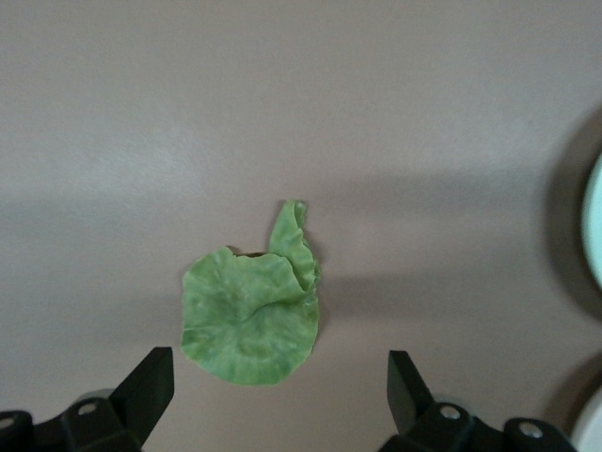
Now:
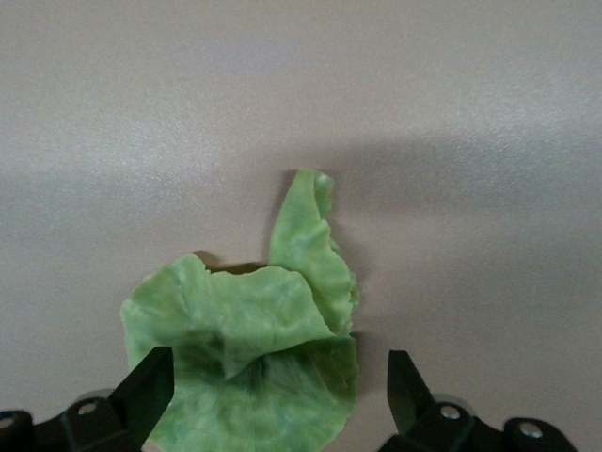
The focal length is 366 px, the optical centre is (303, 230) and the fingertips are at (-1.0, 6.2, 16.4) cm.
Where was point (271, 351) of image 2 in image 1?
[269, 302]
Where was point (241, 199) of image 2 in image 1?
[253, 215]
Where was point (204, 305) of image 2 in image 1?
[231, 276]
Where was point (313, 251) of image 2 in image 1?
[293, 245]
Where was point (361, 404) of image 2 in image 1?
[321, 338]
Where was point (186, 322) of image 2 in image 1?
[219, 286]
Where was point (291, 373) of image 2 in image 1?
[280, 316]
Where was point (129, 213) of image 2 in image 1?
[185, 222]
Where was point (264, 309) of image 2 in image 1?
[266, 277]
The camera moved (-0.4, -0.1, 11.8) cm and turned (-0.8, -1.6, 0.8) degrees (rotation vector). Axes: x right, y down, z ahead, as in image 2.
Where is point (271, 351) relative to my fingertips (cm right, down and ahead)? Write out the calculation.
In image 1: (269, 302)
Lens distortion: small
Corrected for the turn = (269, 302) rotated by (0.8, 1.6, -0.8) degrees = (280, 297)
Parallax in y = 297 − 351 = -54 px
Pixels from centre = 297 − 230 = 67 px
Depth = (focal length × move down − pixels from centre × move ahead) / parallax = (366 × (-0.1) − 67 × 11.8) / (-54) = (-36.6 − 790.6) / (-54) = -827.2 / (-54) = 15.3 cm
Right of the camera = (x − centre x) × depth / focal length = (271 − 303) × 15.3 / 366 = -1.3 cm
Down from the camera = (y − centre y) × depth / focal length = (351 − 230) × 15.3 / 366 = 5.1 cm
Offset = (right, down, depth) − fingertips = (-1.3, 5.1, 15.3) − (-1.0, 6.2, 16.4) = (-0.3, -1.1, -1.1) cm
Between the fingers? maybe
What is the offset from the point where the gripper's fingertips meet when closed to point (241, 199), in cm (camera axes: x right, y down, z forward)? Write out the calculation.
In image 1: (253, 215)
Lens distortion: small
Corrected for the turn = (253, 215) rotated by (0.8, 1.6, -0.8) degrees = (263, 211)
Parallax in x = 263 − 241 = 22 px
Pixels from centre = 263 − 303 = -40 px
Depth = (focal length × move right − pixels from centre × move ahead) / parallax = (366 × (-0.4) − (-40) × 11.8) / 22 = (-146.4 − (-472)) / 22 = 325.6 / 22 = 14.8 cm
Right of the camera = (x − centre x) × depth / focal length = (241 − 303) × 14.8 / 366 = -2.5 cm
Down from the camera = (y − centre y) × depth / focal length = (199 − 230) × 14.8 / 366 = -1.3 cm
Offset = (right, down, depth) − fingertips = (-2.5, -1.3, 14.8) − (-1.0, 6.2, 16.4) = (-1.5, -7.5, -1.6) cm
Between the fingers? no
